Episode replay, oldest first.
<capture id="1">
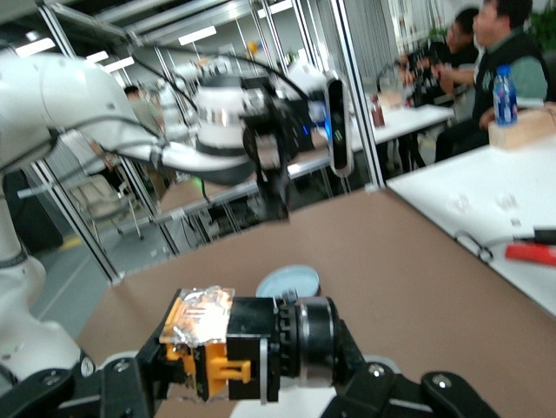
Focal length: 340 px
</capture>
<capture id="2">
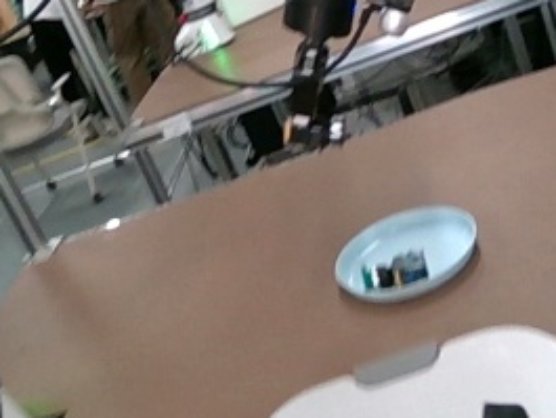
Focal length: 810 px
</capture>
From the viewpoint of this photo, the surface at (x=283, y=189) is 1394 millimetres away.
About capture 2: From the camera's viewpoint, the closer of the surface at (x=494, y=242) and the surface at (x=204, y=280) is the surface at (x=494, y=242).
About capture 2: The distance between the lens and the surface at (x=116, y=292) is 1288 millimetres.
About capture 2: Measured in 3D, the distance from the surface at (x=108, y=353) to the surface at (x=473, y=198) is 539 millimetres.
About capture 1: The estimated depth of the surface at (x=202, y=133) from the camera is 432 millimetres.
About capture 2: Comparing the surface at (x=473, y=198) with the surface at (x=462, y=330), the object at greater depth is the surface at (x=473, y=198).
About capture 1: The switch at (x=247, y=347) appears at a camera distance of 116 millimetres.
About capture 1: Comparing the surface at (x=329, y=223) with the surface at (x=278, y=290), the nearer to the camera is the surface at (x=278, y=290).
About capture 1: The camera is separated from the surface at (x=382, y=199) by 1274 millimetres.
